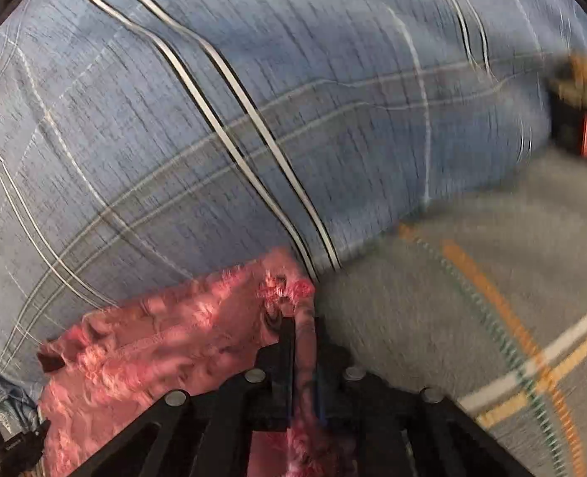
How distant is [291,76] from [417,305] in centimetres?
12.2

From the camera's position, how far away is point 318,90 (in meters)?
0.078

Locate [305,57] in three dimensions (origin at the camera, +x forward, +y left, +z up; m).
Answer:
(0.070, -0.004, 0.061)

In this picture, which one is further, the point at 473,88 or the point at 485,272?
the point at 485,272

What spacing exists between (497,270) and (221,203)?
143mm

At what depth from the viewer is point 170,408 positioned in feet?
0.187

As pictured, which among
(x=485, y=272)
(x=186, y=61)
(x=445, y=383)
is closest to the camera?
(x=186, y=61)

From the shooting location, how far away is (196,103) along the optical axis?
0.076m

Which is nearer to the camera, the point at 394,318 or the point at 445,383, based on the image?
the point at 445,383

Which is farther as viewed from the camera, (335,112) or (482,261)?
(482,261)

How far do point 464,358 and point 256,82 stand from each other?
0.144 metres

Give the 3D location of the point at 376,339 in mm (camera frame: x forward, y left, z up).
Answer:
(123, -44, -53)

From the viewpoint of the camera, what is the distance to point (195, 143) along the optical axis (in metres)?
0.084

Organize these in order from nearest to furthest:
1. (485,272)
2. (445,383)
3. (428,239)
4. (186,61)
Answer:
(186,61)
(445,383)
(485,272)
(428,239)

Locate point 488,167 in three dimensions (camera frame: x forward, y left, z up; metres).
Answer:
(0.110, -0.109, 0.042)

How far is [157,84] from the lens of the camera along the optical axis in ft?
0.227

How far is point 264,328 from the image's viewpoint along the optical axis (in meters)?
0.131

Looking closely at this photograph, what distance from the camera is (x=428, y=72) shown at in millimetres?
77

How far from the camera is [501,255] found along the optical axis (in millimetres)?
109

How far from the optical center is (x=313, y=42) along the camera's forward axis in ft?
0.219

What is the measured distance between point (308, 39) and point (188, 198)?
0.075 metres

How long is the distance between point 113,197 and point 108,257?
3.7 centimetres

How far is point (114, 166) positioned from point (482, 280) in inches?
7.23
